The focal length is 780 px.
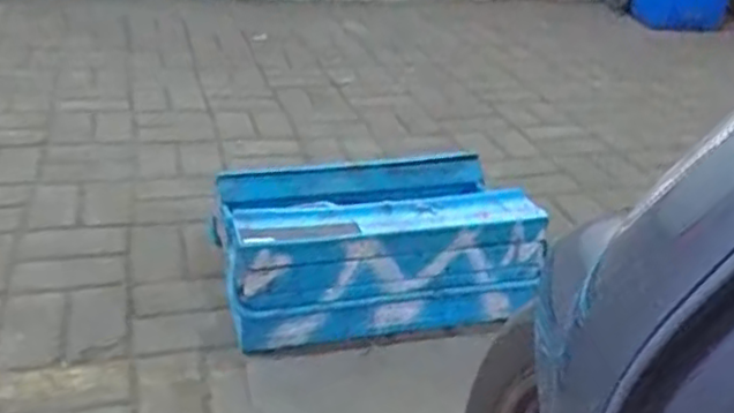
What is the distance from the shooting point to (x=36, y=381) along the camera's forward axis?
1210 millimetres

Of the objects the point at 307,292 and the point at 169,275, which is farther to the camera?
the point at 169,275

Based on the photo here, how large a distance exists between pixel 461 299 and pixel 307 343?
0.283m

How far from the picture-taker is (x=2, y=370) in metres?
1.217

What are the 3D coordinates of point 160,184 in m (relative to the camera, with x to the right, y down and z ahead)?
(-0.493, -0.054, 1.861)

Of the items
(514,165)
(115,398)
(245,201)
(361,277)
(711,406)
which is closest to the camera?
(711,406)

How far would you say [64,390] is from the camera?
3.925ft

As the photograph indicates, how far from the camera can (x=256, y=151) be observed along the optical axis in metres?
2.070

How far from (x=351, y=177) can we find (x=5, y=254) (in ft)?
2.321

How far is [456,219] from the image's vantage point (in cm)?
133.3

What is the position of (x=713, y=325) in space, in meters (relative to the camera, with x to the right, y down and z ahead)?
(0.116, 0.040, 0.260)

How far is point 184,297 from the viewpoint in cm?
146.1

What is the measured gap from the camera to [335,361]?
4.267 feet

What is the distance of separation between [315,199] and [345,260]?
0.207 meters

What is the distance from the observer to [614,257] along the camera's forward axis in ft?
1.094

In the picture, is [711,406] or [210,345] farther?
[210,345]

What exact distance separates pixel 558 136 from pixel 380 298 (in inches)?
52.71

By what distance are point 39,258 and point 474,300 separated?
85.1 centimetres

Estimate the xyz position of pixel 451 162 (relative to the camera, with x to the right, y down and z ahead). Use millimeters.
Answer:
(172, -90, 1576)

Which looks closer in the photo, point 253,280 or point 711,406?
point 711,406

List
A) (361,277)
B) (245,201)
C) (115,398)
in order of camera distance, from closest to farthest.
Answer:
(115,398)
(361,277)
(245,201)

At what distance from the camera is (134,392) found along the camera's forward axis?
1195 millimetres

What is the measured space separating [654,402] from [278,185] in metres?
1.210
